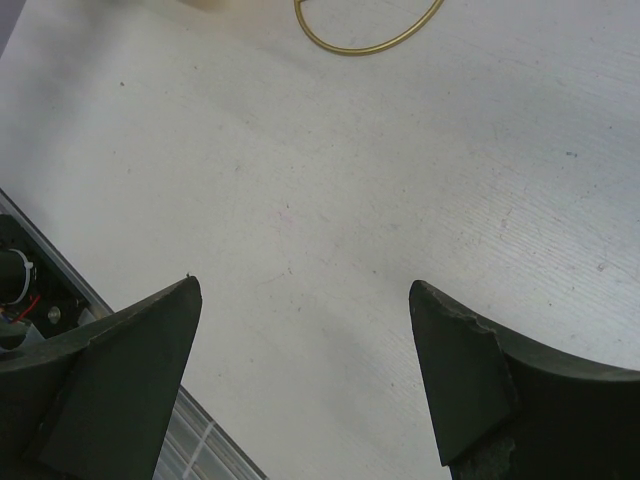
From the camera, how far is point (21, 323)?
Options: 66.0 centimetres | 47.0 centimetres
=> 47.0 centimetres
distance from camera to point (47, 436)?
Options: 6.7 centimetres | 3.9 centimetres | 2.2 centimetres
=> 6.7 centimetres
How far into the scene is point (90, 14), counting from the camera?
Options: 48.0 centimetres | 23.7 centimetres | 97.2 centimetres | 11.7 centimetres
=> 48.0 centimetres
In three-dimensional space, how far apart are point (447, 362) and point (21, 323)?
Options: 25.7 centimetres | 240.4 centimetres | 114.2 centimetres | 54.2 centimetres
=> 54.2 centimetres
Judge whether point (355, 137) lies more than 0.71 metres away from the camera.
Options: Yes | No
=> No
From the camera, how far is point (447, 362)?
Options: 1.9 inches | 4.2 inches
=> 4.2 inches
